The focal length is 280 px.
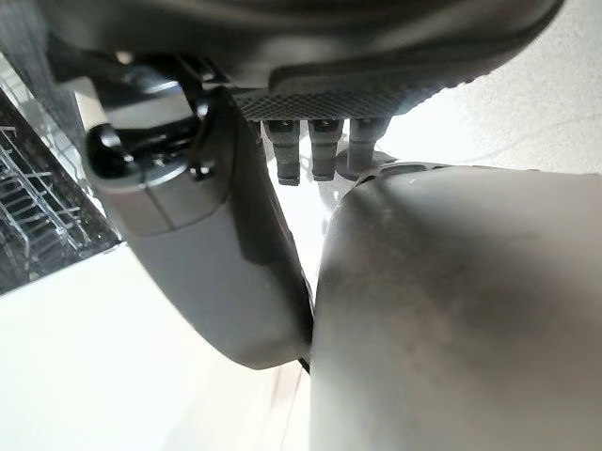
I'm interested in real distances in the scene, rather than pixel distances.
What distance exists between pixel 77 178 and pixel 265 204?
2.317 ft

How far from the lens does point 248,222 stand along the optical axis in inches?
2.42

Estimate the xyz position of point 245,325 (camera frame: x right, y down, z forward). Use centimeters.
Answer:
(-1.5, 2.4, 7.7)

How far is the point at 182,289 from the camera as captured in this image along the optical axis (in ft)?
0.220

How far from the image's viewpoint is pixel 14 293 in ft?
1.186

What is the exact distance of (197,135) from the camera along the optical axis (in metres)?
0.051

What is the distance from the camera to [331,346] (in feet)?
0.221

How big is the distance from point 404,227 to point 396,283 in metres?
0.021

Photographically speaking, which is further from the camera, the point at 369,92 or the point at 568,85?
the point at 568,85

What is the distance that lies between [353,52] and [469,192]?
58 mm

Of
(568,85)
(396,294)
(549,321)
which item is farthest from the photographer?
(568,85)

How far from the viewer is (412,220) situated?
81mm

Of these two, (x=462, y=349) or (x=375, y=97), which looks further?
(x=375, y=97)

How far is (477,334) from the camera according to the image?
4.6cm

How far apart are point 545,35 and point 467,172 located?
0.813 meters

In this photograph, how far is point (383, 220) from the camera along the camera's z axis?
3.46 inches

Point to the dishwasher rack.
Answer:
[37,207]

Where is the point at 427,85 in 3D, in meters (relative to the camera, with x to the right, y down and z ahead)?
(0.027, -0.033, 0.062)
